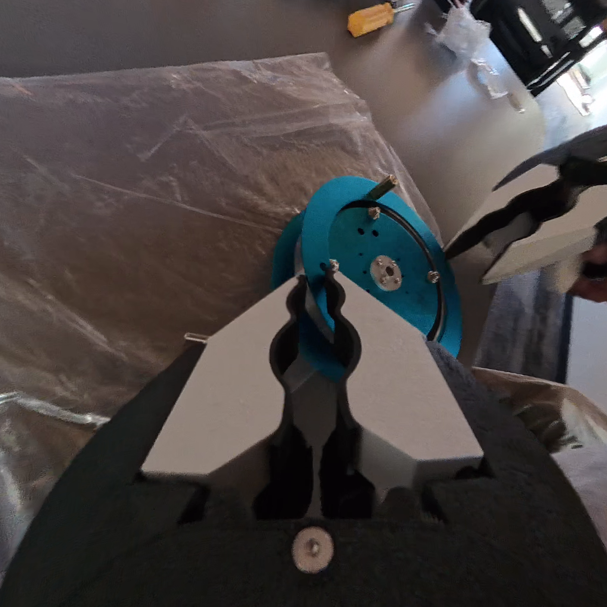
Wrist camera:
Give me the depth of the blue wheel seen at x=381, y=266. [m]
Roughly 0.179 meters from the viewpoint.

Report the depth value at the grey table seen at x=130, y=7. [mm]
Roughly 194 millimeters.

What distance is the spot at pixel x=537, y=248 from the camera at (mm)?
Roughly 197 millimeters.

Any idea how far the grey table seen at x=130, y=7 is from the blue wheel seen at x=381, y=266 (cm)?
Best guess: 19.4 centimeters.

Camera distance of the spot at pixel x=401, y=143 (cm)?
28.4 centimeters or so.

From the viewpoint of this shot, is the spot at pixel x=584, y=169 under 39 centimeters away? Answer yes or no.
Yes

